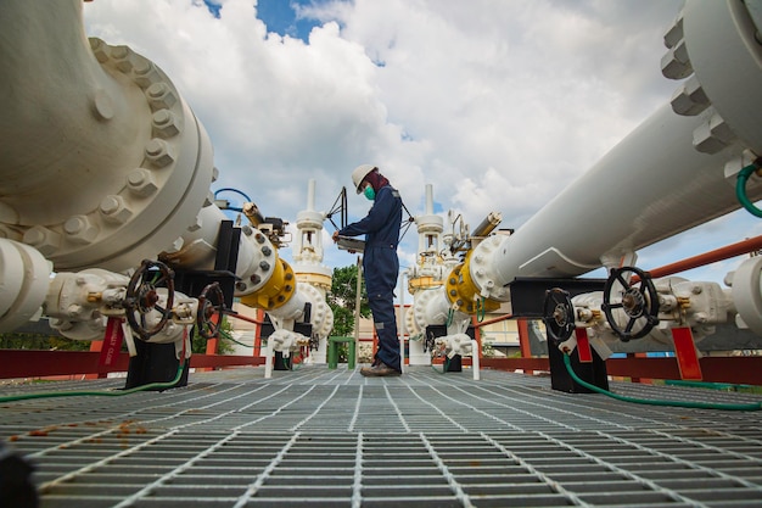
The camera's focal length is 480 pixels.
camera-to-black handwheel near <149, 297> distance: 1.93 meters
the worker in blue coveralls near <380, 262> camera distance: 4.11 meters
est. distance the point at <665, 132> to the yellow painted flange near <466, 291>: 2.37 meters
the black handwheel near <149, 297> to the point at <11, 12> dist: 1.06 meters
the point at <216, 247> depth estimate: 3.12 meters
